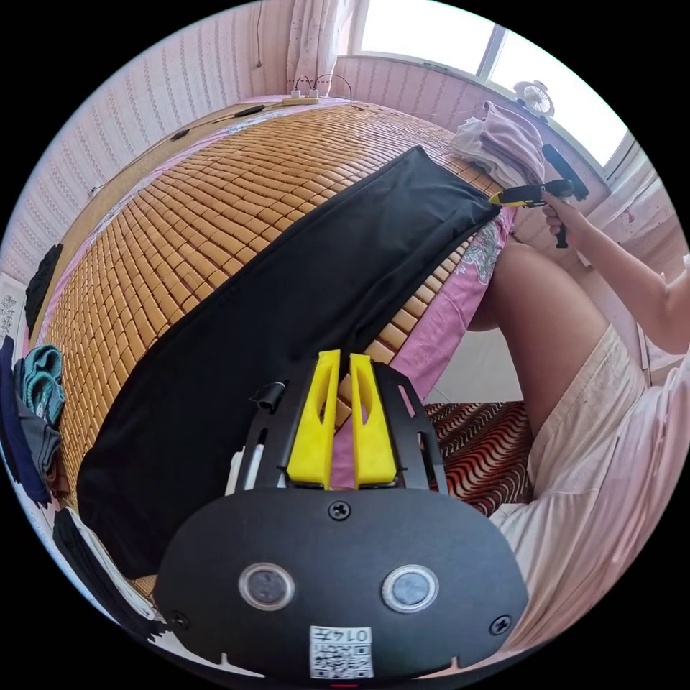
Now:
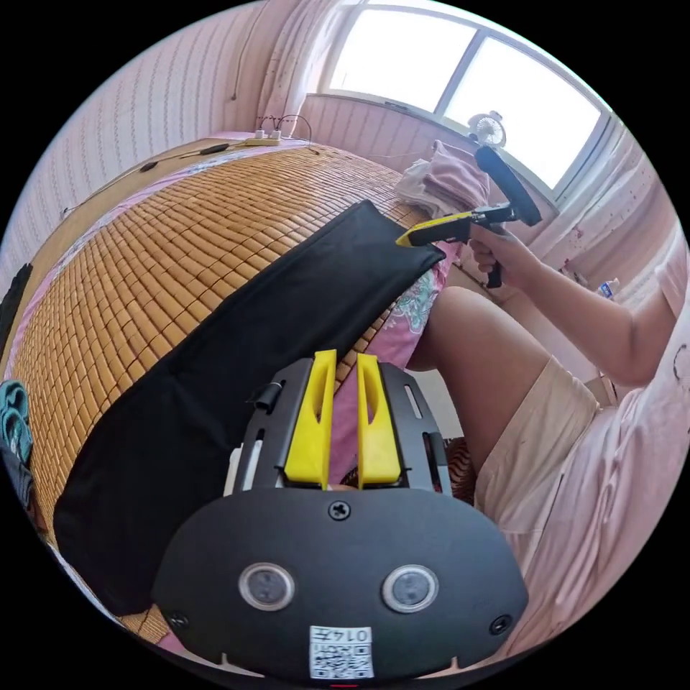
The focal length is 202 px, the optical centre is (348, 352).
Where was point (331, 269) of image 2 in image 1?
[400, 211]
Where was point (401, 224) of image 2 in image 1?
[460, 177]
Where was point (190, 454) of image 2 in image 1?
[251, 390]
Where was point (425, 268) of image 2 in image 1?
[489, 222]
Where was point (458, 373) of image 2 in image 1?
[521, 330]
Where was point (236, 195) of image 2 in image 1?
[286, 146]
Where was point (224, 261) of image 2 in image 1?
[284, 201]
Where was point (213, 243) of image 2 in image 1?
[269, 186]
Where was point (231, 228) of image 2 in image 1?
[287, 173]
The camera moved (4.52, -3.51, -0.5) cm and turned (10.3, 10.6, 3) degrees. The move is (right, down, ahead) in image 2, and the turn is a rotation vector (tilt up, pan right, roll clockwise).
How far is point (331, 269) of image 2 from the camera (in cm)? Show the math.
Same point in image 1: (400, 211)
Lens distortion: too large to triangulate
Depth: about 32.3 cm
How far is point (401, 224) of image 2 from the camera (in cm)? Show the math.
Same point in image 1: (460, 177)
Lens distortion: too large to triangulate
Depth: about 49.0 cm
